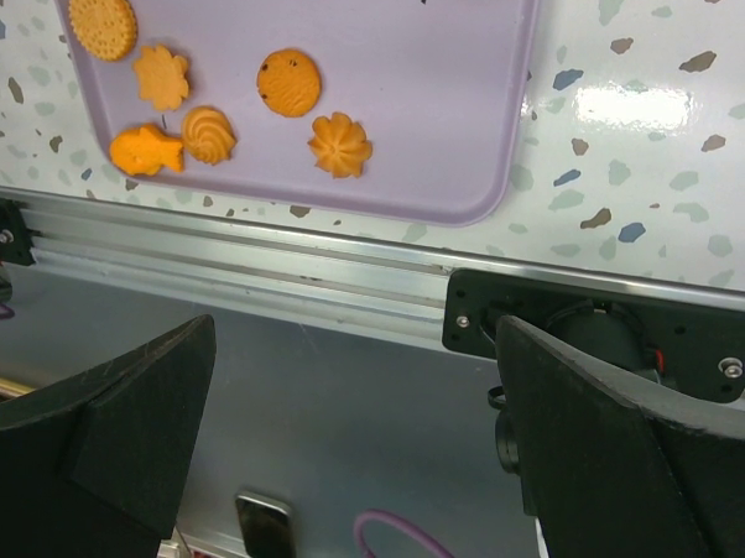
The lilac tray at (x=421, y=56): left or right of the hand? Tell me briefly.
The lilac tray at (x=421, y=56) is positioned to the gripper's right.
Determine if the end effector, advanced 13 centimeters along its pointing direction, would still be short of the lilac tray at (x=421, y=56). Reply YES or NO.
YES
